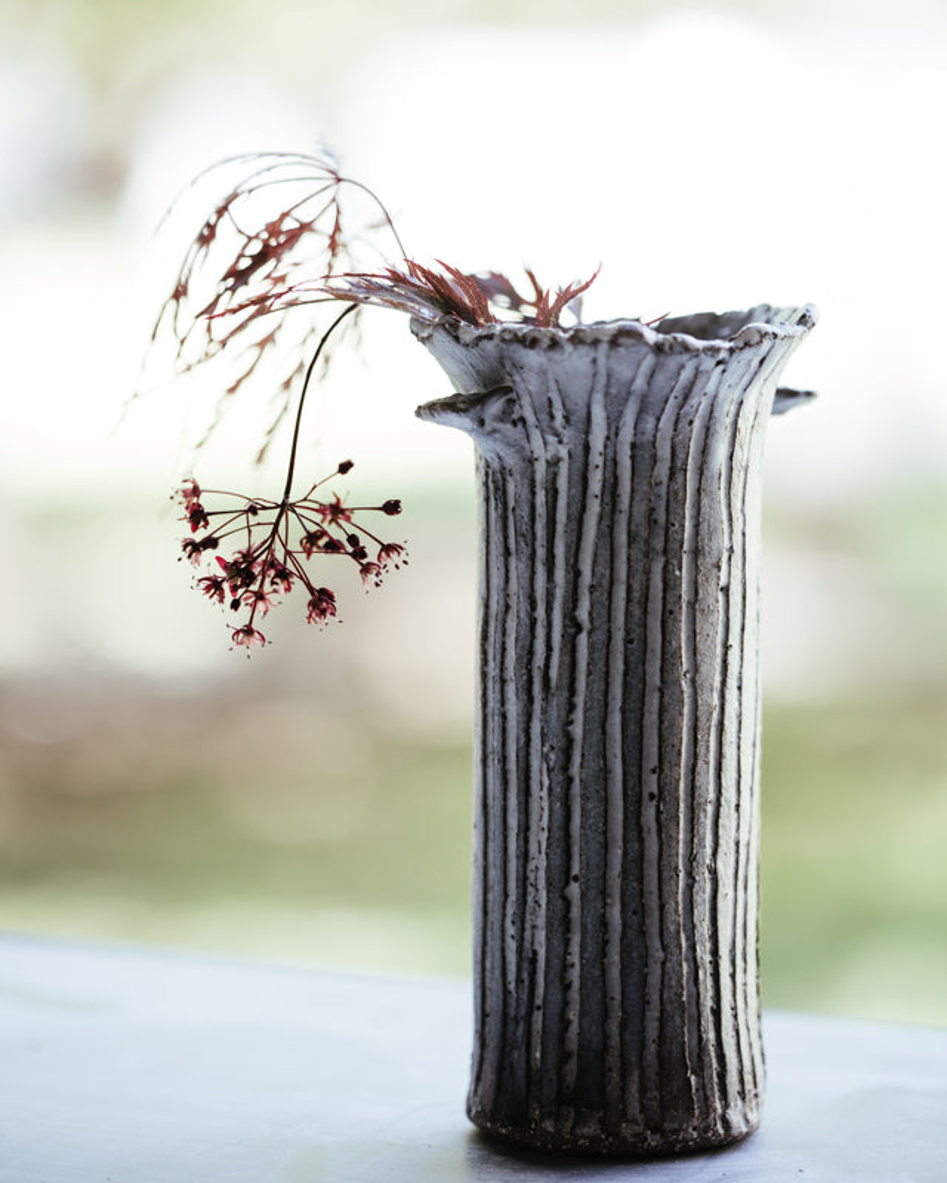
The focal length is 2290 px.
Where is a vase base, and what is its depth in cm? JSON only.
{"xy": [613, 1139], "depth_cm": 58.6}
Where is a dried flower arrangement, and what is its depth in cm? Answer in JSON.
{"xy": [298, 342], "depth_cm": 63.6}
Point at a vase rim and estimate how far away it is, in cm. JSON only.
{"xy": [642, 331], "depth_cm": 55.5}
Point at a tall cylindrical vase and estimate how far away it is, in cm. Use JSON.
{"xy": [620, 720], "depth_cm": 58.3}
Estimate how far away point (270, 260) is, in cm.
61.4
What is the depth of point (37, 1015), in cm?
73.1
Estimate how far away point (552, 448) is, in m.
0.580
